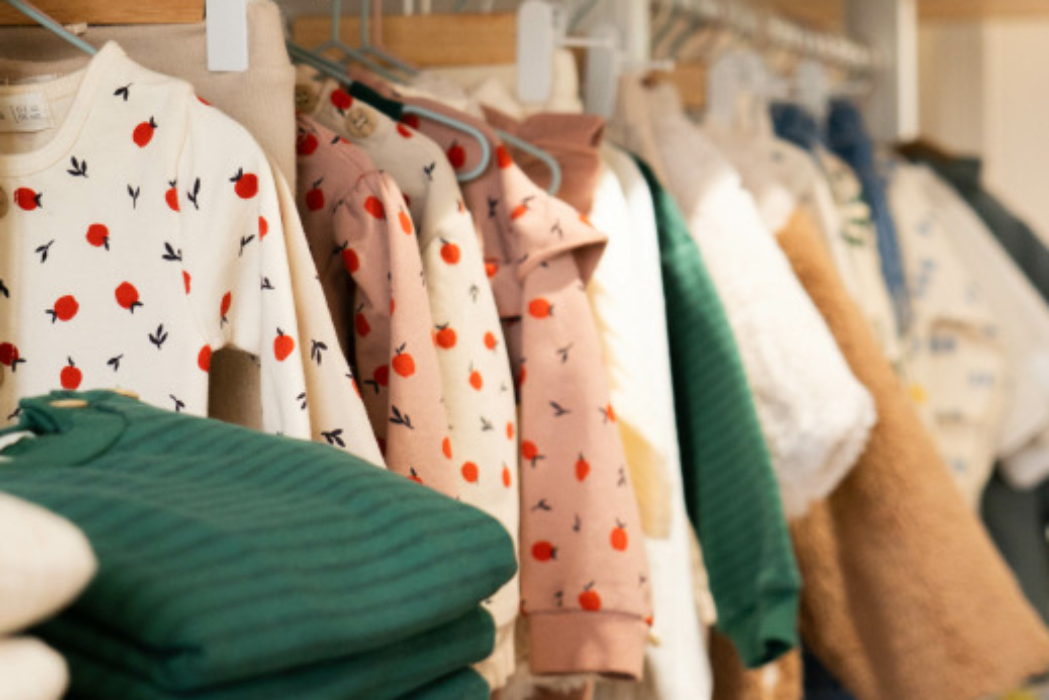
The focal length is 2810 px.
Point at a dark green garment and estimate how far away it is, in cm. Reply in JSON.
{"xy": [724, 456], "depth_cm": 145.1}
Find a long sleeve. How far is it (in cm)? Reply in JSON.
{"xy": [767, 320], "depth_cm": 151.9}
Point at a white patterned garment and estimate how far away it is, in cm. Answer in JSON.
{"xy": [948, 338], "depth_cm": 187.6}
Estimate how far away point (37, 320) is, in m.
1.154
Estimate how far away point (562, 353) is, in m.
1.338
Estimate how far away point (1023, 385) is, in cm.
190.7
